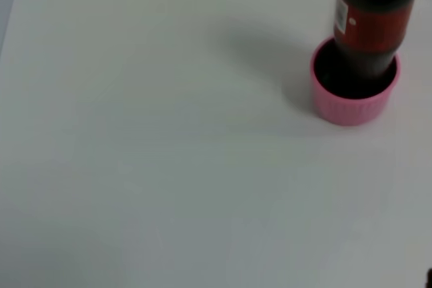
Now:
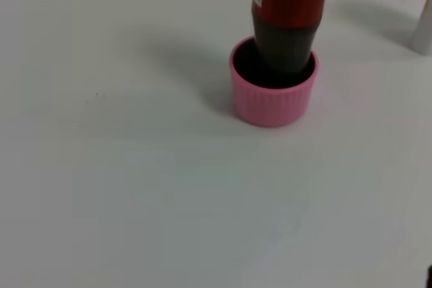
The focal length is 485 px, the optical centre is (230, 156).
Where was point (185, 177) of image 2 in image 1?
[270, 184]
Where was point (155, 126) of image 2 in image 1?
[240, 129]
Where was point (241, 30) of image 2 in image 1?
[319, 7]
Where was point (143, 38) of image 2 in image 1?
[222, 24]
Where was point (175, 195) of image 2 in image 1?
[262, 202]
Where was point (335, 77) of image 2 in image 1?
[416, 65]
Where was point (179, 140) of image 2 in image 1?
[263, 144]
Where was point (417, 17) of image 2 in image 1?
out of view
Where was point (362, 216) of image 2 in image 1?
out of view
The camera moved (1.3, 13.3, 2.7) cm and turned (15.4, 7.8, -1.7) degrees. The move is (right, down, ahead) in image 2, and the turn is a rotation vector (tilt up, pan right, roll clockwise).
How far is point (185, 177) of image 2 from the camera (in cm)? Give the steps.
Match in image 1: (270, 184)
Lens distortion: small
With the camera's turn undone = (270, 184) rotated by (-15.4, -7.8, 1.7) degrees = (201, 320)
Parallax in y = 320 - 177 = 143 px
Pixels from centre = 320 - 156 = 164 px
Depth = (focal length · move down - pixels from centre · move ahead) / parallax = (485 · 13.3 - 164 · 2.7) / 143 = (6450.5 - 442.8) / 143 = 6007.7 / 143 = 42.0 cm
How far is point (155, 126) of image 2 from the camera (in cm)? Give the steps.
Match in image 1: (240, 129)
Lens distortion: small
With the camera's turn undone = (240, 129) rotated by (-15.4, -7.8, 1.7) degrees = (172, 261)
Parallax in y = 261 - 126 = 135 px
Pixels from centre = 261 - 156 = 105 px
Depth = (focal length · move down - pixels from centre · move ahead) / parallax = (485 · 13.3 - 105 · 2.7) / 135 = (6450.5 - 283.5) / 135 = 6167 / 135 = 45.7 cm
